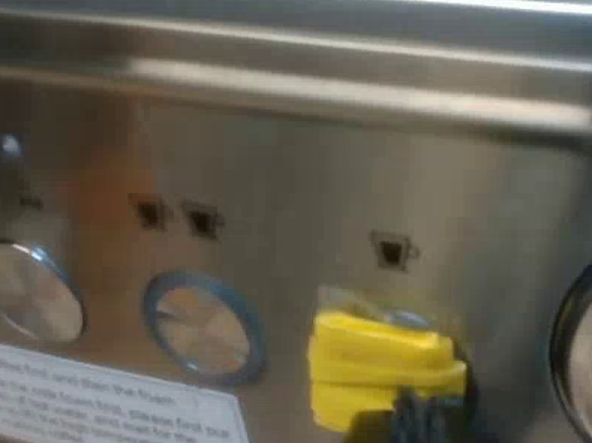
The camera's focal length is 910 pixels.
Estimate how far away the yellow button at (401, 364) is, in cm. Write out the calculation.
Physical size ≈ 2.3 cm
Edges: (307, 369), (466, 361)
Apparent size = √((466 − 307)² + (369 − 361)²) = 159 px
Depth = focal length × physical size ÷ apparent size = 910 × 2.3 ÷ 159 = 13.2 cm
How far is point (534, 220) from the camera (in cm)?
10.9
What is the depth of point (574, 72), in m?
0.098
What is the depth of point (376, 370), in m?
0.128
